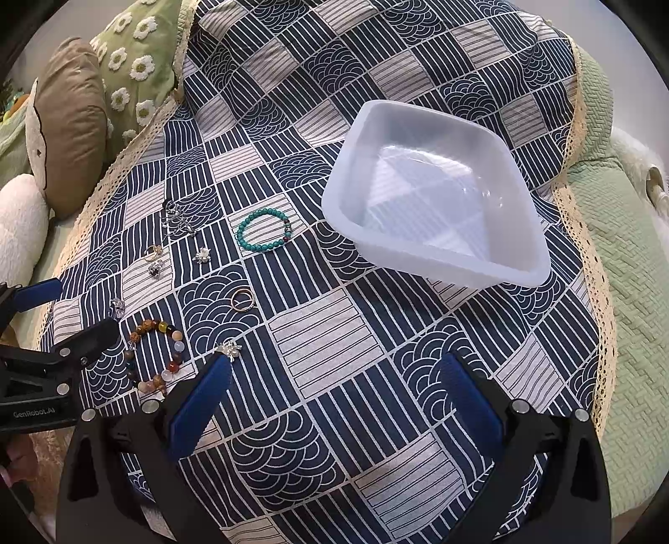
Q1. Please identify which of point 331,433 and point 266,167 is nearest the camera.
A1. Point 331,433

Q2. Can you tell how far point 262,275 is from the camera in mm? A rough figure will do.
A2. 234 millimeters

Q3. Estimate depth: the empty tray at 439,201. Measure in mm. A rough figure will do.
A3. 295 millimeters

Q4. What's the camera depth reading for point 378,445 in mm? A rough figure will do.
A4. 163 millimeters

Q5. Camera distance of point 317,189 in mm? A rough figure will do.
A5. 297 millimeters

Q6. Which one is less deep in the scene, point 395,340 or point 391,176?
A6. Point 395,340

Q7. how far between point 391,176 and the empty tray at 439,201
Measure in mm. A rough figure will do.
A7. 71 millimeters

